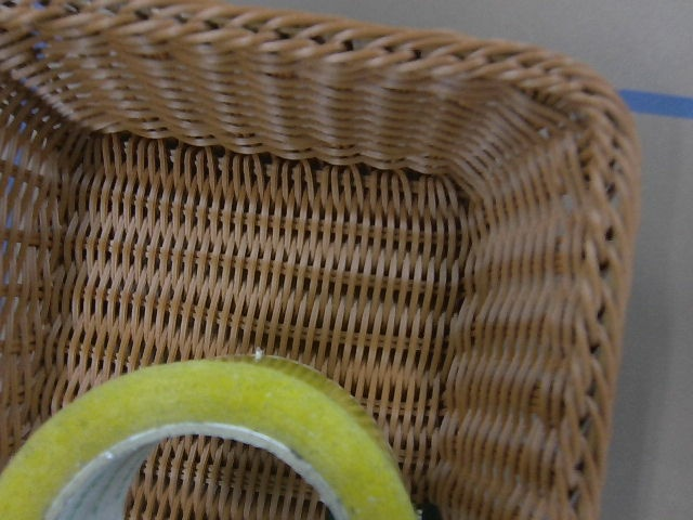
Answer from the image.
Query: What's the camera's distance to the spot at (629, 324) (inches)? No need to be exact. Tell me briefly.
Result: From where the picture was taken, the spot at (629, 324) is about 9 in away.
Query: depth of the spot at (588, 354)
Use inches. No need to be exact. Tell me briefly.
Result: The camera sees the spot at (588, 354) at a depth of 6 in.
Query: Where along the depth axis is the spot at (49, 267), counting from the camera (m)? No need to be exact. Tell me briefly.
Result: In this image, the depth of the spot at (49, 267) is roughly 0.21 m.
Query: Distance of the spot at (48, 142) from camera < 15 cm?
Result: No
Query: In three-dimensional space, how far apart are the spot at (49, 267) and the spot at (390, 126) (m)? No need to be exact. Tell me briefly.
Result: The estimated distance from the spot at (390, 126) to the spot at (49, 267) is 0.15 m.
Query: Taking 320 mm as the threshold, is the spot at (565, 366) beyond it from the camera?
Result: No
